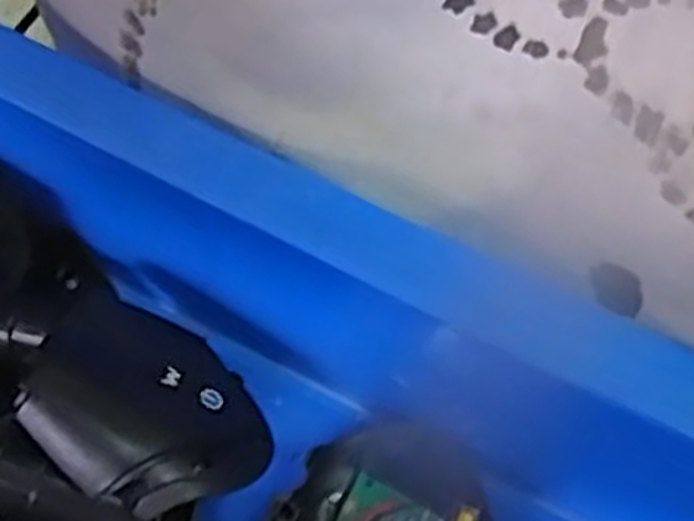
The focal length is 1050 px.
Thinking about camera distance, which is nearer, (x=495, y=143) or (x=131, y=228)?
(x=495, y=143)

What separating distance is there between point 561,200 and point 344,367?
3.37 inches

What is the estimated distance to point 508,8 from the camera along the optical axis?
20.7 cm

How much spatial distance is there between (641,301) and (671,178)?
0.030 m

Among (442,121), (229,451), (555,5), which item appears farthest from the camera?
(229,451)

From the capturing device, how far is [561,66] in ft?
0.681

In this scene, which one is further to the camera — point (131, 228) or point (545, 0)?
point (131, 228)

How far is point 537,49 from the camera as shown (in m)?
0.209

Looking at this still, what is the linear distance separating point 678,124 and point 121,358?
5.27 inches

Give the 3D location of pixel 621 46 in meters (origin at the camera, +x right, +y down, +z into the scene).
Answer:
(0.051, -0.040, 0.199)

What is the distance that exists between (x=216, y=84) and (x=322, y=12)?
1.28 inches

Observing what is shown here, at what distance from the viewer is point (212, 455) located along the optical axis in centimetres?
24.3

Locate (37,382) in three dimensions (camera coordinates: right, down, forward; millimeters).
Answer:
(-70, 27, 234)

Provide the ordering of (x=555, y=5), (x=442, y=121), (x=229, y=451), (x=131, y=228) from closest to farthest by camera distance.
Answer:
1. (x=555, y=5)
2. (x=442, y=121)
3. (x=229, y=451)
4. (x=131, y=228)

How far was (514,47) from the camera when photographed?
0.693 feet

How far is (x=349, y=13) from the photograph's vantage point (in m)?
0.211

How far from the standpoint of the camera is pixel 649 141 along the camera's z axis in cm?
20.0

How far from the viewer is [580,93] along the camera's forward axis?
207 mm

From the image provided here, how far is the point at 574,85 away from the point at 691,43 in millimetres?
26

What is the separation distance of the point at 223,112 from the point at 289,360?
79mm

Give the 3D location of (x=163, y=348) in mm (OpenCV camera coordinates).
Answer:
(-45, 21, 253)

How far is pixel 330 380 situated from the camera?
281 mm

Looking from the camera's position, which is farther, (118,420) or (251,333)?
(251,333)
